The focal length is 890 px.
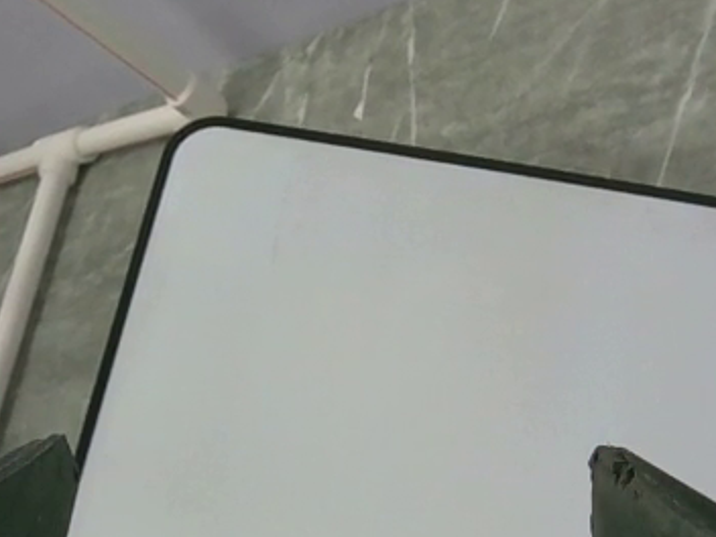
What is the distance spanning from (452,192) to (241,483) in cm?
16.6

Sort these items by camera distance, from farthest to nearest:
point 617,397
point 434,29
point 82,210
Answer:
point 82,210 → point 434,29 → point 617,397

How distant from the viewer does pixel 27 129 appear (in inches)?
36.48

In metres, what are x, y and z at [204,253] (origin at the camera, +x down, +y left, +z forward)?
(-0.007, 0.072, 0.417)

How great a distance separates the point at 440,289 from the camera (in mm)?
403

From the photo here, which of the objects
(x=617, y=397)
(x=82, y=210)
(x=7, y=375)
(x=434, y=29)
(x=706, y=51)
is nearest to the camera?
(x=617, y=397)

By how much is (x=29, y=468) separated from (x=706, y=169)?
17.11 inches

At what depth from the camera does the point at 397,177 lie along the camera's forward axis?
42.4 centimetres

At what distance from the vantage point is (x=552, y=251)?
16.05 inches

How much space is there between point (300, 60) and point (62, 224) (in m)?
0.29

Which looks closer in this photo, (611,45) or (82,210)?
(611,45)

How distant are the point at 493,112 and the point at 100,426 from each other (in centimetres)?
33.1

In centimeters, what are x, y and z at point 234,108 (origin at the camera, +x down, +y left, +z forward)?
(-13.3, 10.4, 75.9)

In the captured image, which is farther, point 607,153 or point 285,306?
point 607,153

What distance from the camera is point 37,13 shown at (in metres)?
0.76

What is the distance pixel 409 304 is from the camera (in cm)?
40.1

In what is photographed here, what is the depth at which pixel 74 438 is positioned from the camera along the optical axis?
702 millimetres

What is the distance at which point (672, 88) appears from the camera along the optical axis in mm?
516

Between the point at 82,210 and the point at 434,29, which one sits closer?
the point at 434,29

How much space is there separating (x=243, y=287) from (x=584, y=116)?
25.4 cm

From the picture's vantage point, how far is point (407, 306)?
400 mm

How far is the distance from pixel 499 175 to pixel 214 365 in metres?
0.16

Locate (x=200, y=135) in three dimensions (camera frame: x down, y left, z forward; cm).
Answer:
(-6.5, 7.8, 44.1)
